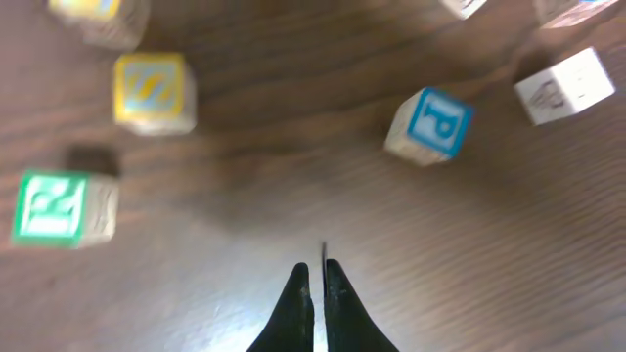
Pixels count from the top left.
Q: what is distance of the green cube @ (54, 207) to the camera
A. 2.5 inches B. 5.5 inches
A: B. 5.5 inches
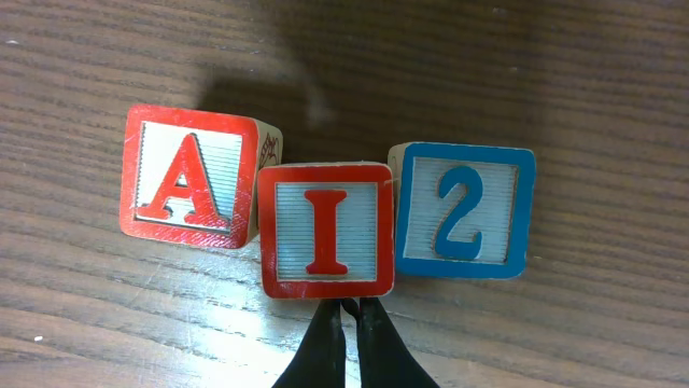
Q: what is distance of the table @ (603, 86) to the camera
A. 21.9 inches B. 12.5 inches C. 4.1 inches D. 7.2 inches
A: C. 4.1 inches
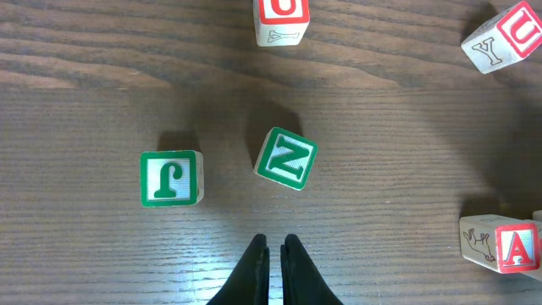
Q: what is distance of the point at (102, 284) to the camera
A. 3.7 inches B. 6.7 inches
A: B. 6.7 inches
